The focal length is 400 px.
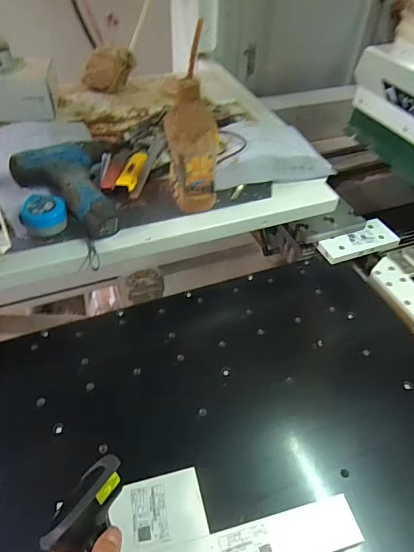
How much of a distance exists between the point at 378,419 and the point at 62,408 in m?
0.457

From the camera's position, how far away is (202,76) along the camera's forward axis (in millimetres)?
1085

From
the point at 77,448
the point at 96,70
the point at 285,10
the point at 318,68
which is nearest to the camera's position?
the point at 77,448

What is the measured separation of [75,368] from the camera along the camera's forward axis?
0.612m

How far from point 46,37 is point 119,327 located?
5.941ft

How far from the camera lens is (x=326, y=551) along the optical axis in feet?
1.446

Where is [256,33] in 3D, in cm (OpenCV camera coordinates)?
(17.5, -86.3, 141.2)

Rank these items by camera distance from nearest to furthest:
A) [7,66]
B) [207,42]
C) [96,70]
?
[7,66] → [96,70] → [207,42]

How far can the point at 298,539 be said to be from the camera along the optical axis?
0.447 metres

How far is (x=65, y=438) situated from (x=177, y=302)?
279mm

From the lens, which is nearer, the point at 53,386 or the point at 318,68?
the point at 53,386

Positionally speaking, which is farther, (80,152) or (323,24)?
(323,24)

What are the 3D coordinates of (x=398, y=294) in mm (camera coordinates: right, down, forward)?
(347, 33, 722)

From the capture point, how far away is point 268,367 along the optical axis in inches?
24.52

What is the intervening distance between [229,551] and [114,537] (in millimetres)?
135

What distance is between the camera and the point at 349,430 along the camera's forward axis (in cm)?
57.3

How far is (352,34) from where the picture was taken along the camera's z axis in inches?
59.67

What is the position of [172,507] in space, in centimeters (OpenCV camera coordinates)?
(-4.0, 27.1, 46.5)

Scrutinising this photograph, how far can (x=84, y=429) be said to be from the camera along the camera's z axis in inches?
21.67

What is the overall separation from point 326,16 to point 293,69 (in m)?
0.202

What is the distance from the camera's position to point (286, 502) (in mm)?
485

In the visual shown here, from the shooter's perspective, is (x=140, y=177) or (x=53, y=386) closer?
(x=53, y=386)

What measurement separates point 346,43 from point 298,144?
99.8cm
